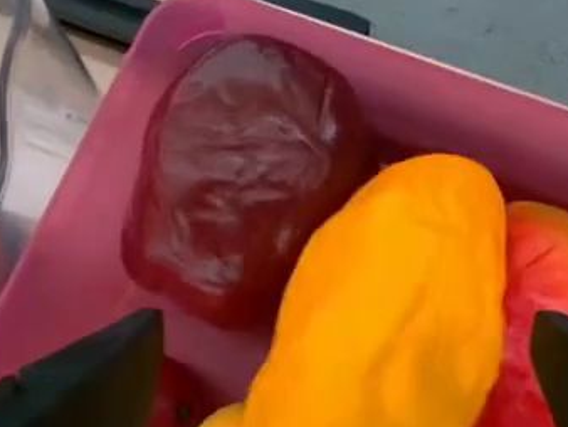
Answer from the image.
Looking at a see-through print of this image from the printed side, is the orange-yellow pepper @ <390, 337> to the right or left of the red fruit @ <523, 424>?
Left.
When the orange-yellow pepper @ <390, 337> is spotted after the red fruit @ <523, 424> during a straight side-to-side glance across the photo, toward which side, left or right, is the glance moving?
Left.
